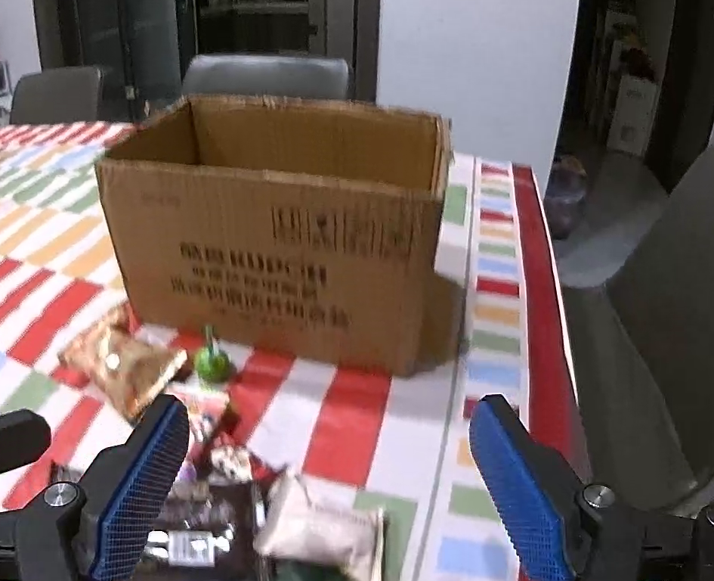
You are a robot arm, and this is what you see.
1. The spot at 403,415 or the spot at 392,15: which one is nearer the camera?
spot at 403,415
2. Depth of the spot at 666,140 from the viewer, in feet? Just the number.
8.6
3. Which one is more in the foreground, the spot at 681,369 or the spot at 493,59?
spot at 681,369
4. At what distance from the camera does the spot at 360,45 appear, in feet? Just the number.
4.3
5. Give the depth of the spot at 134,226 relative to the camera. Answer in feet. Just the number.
1.0
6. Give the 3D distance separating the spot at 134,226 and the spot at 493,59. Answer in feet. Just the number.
4.2
